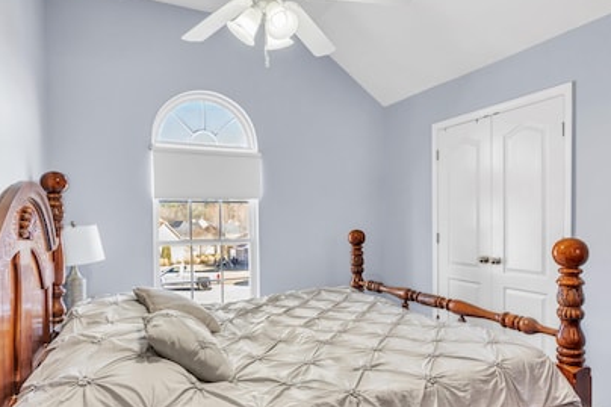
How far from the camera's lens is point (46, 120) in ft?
10.8

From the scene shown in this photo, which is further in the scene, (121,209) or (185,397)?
(121,209)

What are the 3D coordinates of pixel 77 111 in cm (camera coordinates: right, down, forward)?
(-171, -69, 349)

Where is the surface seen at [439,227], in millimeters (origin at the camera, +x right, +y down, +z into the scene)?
(1265, 231, 3856)

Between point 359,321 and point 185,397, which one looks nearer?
point 185,397

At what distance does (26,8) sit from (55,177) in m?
1.11

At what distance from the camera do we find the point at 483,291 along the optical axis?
3361 millimetres

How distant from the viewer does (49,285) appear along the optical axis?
2166mm

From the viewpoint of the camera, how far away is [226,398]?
1294 millimetres

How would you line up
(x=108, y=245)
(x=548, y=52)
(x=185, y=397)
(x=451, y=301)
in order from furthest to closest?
(x=108, y=245) → (x=548, y=52) → (x=451, y=301) → (x=185, y=397)

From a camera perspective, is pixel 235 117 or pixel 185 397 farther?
pixel 235 117

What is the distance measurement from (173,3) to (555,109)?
3.14 meters

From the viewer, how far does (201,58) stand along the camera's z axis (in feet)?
12.6

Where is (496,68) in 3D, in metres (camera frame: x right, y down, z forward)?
(1.52, -1.06, 3.28)

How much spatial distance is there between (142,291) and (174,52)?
234 cm

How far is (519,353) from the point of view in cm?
164

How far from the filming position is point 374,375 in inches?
58.8

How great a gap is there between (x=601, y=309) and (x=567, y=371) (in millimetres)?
1072

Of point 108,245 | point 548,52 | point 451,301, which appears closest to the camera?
point 451,301

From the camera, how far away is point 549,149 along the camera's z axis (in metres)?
2.81

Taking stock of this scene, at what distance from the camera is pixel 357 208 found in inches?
174

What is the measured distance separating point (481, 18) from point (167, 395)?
3.13m

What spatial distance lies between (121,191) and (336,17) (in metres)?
2.35
